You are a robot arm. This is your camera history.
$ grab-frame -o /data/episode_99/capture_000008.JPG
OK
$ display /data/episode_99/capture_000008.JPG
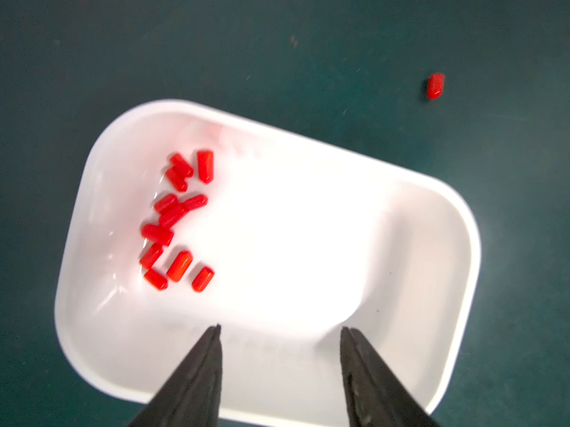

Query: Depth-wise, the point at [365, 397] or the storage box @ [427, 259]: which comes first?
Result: The point at [365, 397].
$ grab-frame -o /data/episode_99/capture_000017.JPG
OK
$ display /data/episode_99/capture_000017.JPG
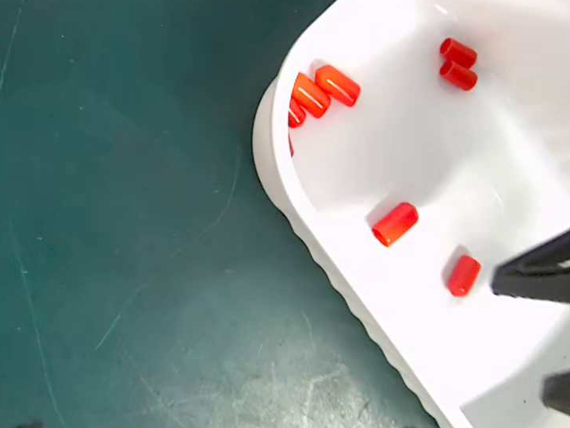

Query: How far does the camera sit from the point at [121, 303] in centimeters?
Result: About 23.6cm.
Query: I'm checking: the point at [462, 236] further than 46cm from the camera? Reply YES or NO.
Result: NO.
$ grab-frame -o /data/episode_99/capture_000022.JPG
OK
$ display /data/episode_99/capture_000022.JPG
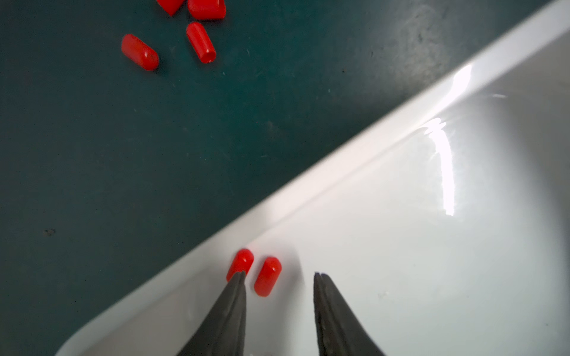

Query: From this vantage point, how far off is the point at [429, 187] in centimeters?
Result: About 10.1cm.
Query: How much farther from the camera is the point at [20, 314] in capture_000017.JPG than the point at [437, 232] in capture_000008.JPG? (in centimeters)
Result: 4.1cm.
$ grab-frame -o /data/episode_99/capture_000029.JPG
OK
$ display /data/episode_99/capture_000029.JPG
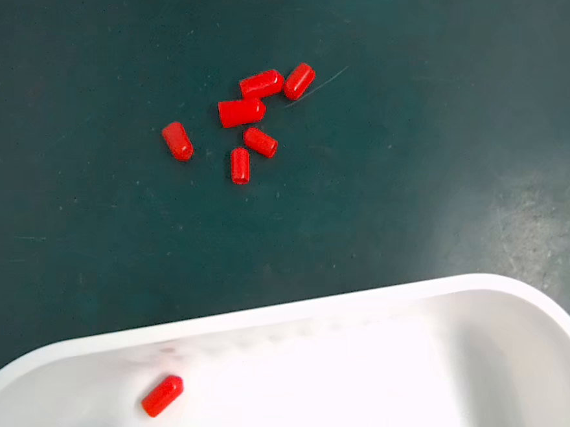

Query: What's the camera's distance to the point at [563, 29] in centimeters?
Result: About 26.8cm.
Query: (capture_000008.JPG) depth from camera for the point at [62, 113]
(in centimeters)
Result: About 18.2cm.
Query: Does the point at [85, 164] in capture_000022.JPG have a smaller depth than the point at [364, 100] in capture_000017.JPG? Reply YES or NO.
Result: YES.
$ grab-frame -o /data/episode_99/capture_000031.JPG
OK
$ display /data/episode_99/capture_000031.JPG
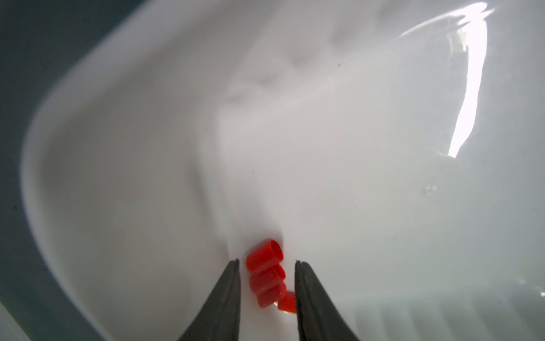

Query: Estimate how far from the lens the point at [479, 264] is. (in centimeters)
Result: About 9.2cm.
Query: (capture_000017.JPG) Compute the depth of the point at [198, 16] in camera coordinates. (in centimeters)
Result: About 24.4cm.
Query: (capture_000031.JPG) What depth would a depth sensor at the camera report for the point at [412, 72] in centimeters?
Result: About 7.4cm.
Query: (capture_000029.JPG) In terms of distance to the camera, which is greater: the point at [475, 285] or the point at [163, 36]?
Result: The point at [163, 36].
